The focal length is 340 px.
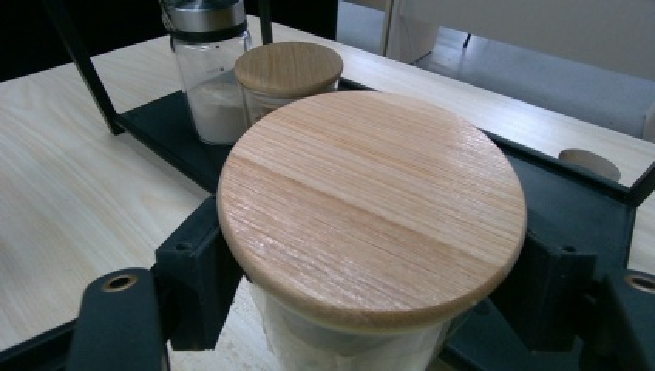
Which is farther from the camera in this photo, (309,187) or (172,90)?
(172,90)

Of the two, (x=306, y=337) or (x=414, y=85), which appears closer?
(x=306, y=337)

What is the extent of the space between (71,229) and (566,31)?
1562 mm

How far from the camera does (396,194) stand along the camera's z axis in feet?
0.200

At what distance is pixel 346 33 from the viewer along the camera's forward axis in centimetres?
215.4

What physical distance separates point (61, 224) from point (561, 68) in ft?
8.628

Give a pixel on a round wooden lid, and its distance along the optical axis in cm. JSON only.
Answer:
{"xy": [369, 201], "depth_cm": 6.0}

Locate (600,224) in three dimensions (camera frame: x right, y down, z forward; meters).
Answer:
(0.183, 0.026, 0.224)

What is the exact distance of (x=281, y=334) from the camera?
71 mm

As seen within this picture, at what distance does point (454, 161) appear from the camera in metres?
0.067

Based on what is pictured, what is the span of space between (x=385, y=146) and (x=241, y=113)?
20.5 centimetres

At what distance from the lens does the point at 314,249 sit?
0.176ft

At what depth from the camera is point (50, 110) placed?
324 mm

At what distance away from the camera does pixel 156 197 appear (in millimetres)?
245

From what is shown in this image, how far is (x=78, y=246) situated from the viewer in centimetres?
21.2

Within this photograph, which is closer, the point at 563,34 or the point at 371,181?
the point at 371,181

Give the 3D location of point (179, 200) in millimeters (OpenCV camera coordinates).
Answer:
(-108, 10, 245)
